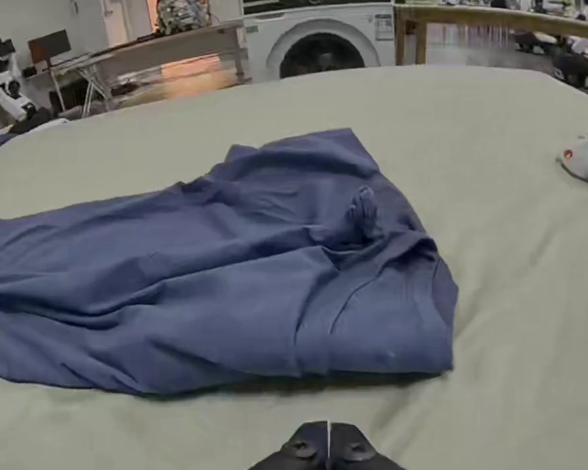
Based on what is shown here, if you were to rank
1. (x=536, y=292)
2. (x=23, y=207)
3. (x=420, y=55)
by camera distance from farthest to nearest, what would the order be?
1. (x=420, y=55)
2. (x=23, y=207)
3. (x=536, y=292)

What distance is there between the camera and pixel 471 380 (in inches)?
7.50

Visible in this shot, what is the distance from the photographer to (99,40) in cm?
517.4

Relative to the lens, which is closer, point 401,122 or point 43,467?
point 43,467

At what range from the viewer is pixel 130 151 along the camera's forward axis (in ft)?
2.095

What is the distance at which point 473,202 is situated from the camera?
343mm

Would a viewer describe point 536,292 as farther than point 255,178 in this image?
No

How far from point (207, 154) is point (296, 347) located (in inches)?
16.28

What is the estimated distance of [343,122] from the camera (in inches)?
23.19

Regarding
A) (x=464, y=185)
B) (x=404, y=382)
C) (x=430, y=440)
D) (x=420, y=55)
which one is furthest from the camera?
(x=420, y=55)

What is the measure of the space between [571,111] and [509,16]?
967mm

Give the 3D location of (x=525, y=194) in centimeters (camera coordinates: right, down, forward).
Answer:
(23.9, -4.6, 34.5)

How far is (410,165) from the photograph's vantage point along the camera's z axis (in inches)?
16.81

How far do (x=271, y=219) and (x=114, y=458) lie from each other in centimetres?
24.4

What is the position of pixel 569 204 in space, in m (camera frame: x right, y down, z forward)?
(0.280, -0.036, 0.319)

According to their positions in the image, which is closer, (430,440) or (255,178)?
(430,440)

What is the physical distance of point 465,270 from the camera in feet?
0.878

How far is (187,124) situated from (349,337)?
2.088 ft

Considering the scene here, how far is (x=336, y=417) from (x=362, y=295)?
0.076 meters

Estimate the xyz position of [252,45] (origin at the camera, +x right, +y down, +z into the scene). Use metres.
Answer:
(-0.178, -0.767, 1.415)

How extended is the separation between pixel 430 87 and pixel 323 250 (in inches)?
25.27

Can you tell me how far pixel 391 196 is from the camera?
34.6cm

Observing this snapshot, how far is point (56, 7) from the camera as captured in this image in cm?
464.7
